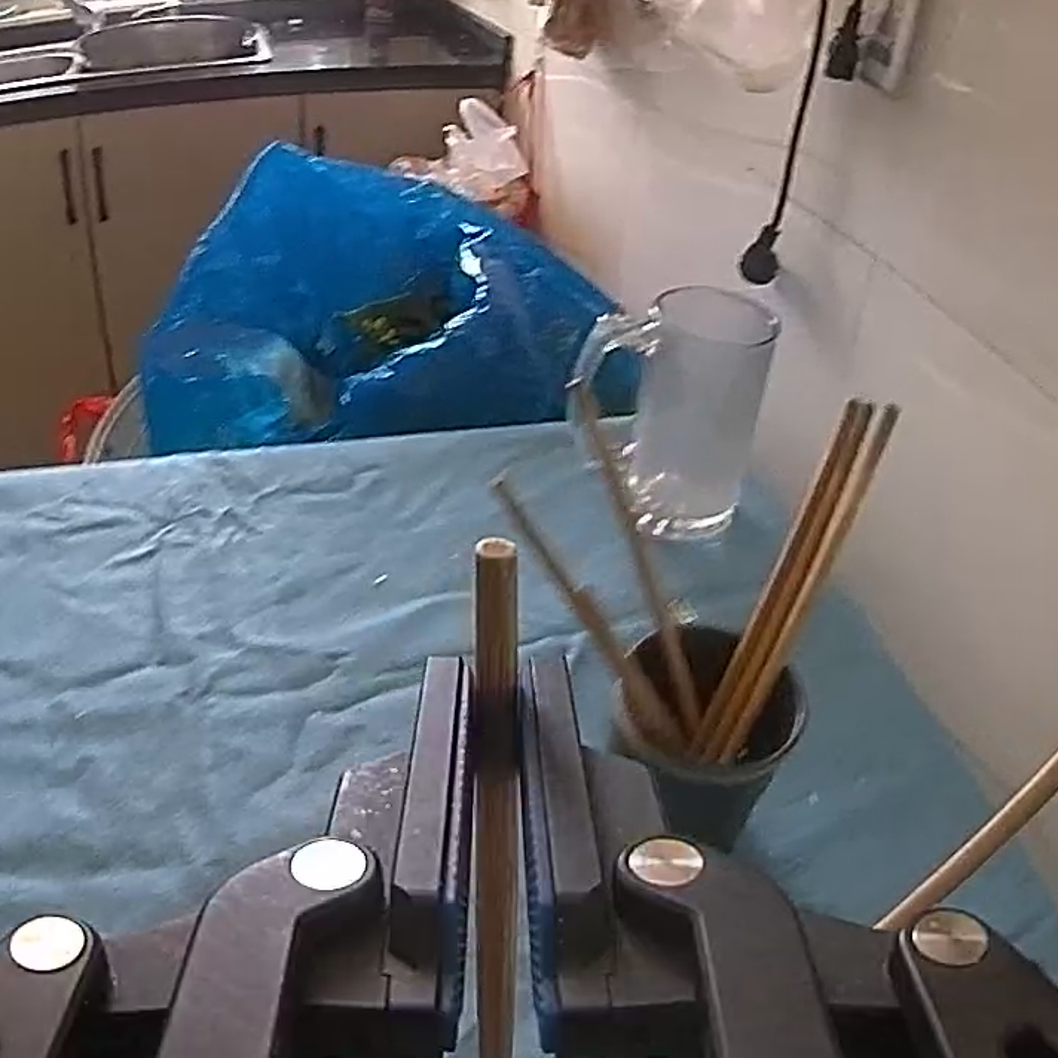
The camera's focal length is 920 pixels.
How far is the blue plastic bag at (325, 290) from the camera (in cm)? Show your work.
True size ≈ 39.4 cm
Endpoints: (167, 302), (579, 272)
Size in pixels = √((579 - 167)² + (302 - 272)²) = 413 px
Depth = focal length · true size / size in pixels = 920 · 39.4 / 413 = 87.8 cm
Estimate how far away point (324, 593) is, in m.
0.528
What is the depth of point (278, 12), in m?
1.728
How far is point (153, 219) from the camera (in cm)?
140.6
